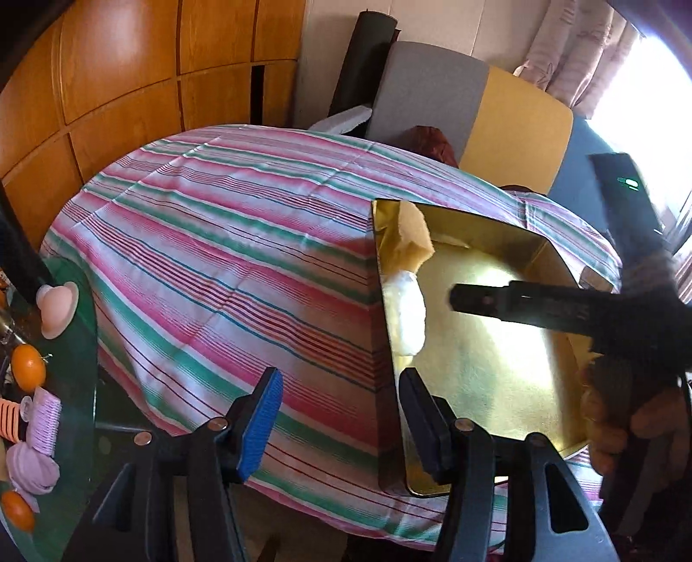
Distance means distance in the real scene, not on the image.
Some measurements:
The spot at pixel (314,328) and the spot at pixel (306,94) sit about 1392mm from each other.
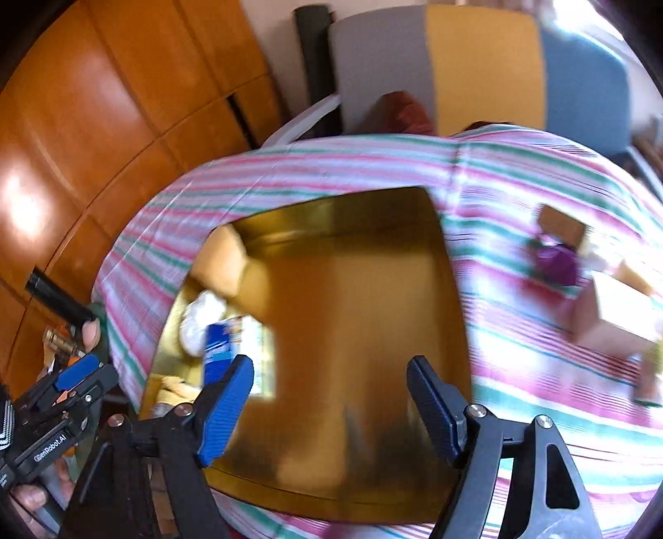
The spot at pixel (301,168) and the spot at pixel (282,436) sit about 423mm from each other.
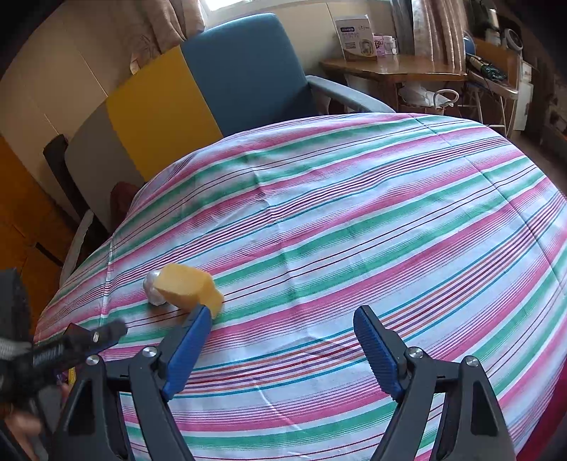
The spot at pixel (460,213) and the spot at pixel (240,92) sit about 760mm from each other.
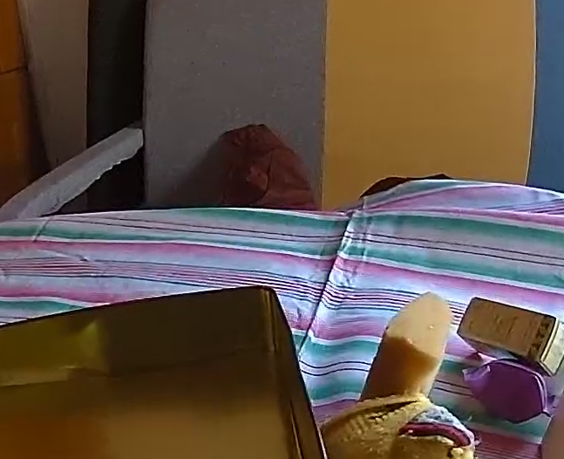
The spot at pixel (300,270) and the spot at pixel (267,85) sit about 635mm from each other.
